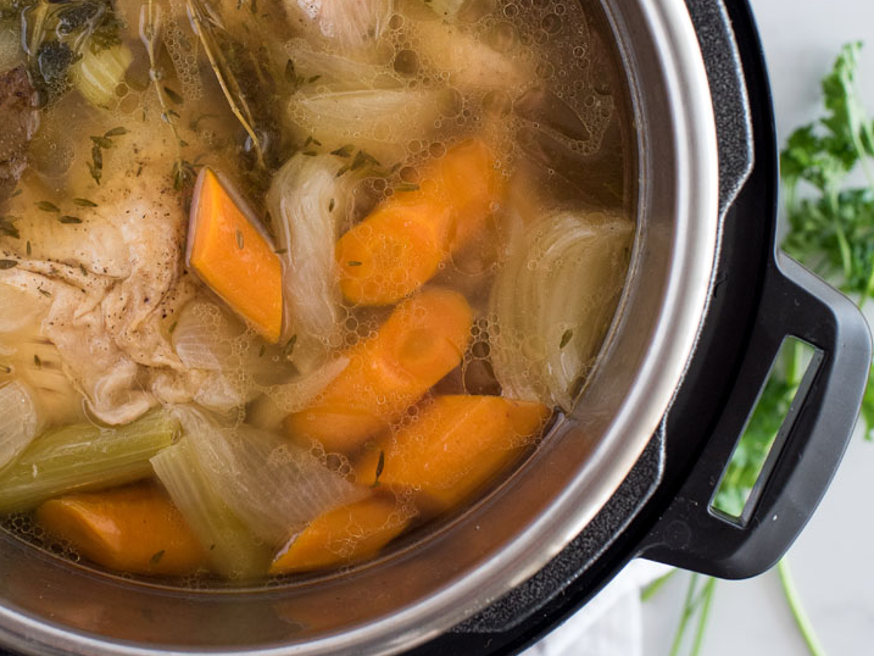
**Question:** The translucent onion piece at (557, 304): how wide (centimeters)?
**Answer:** Around 3.2 cm

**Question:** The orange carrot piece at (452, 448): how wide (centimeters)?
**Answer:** Around 2.7 cm

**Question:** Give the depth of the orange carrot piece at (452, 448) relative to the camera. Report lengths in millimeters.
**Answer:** Around 449 mm

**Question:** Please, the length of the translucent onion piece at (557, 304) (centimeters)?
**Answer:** Around 5.0 cm

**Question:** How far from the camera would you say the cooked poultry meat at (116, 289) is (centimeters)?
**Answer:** Around 45.6 cm

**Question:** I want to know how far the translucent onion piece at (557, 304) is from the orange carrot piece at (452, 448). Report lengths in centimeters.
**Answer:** Around 4.7 cm

